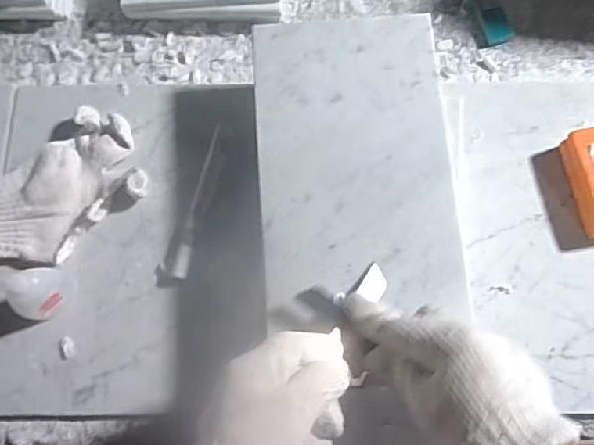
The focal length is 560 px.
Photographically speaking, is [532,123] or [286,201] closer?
[286,201]

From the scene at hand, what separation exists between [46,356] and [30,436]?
6.8 centimetres

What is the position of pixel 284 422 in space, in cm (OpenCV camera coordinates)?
(-0.7, 11.6, 31.8)

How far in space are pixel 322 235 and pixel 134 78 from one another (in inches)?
10.75

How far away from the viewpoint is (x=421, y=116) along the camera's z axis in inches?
17.52

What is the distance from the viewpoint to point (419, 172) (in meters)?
0.426

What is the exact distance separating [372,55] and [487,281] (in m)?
0.216

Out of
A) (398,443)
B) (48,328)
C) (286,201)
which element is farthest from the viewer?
(48,328)

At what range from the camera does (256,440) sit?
0.310 metres

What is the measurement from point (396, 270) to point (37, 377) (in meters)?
0.313

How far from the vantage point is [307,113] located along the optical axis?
450 millimetres

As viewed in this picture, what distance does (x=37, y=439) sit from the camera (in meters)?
0.469

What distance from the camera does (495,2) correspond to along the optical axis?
0.565 m

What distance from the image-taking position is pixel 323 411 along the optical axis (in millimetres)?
349

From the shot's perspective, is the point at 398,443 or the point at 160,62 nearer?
the point at 398,443

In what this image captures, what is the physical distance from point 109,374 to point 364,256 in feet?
0.777

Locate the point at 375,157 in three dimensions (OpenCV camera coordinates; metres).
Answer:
(0.062, -0.050, 0.434)

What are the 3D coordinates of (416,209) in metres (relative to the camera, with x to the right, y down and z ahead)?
(0.091, -0.009, 0.418)

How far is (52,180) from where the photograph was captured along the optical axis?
0.505 meters

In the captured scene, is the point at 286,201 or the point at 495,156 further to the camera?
the point at 495,156

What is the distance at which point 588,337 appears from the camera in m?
0.458

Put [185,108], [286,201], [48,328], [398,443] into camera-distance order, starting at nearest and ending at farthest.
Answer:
[398,443], [286,201], [48,328], [185,108]

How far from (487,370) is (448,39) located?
366 mm
